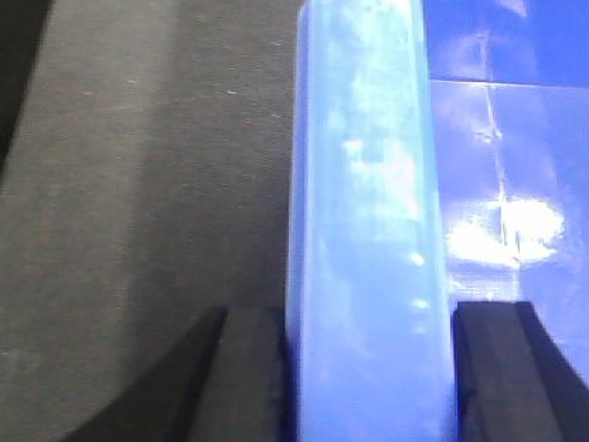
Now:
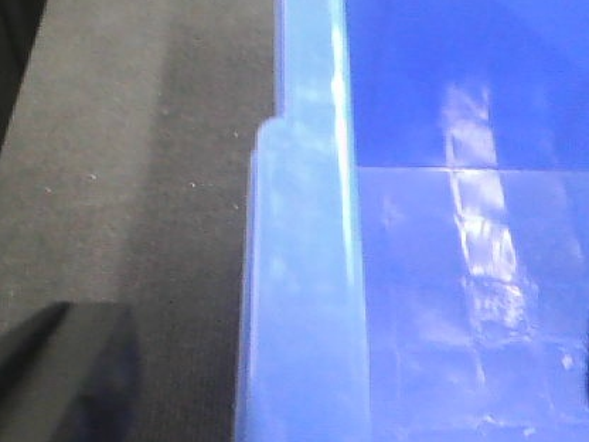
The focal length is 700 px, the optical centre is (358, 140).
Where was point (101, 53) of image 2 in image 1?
out of view
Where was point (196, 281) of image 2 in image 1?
[235, 187]
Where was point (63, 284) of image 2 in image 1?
[103, 185]
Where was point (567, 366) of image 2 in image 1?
out of view
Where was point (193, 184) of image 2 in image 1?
[232, 93]
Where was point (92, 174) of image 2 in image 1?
[131, 79]
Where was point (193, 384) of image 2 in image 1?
[233, 286]
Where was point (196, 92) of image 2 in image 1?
[234, 0]
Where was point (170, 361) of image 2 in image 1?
[211, 264]
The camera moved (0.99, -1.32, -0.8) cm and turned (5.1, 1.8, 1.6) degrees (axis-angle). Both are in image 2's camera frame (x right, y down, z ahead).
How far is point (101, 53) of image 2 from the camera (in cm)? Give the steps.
In image 1: out of view, so can't triangulate
Depth ≈ 40.9 cm
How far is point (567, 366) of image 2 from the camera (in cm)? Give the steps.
In image 1: out of view, so can't triangulate
Depth ≈ 31.3 cm
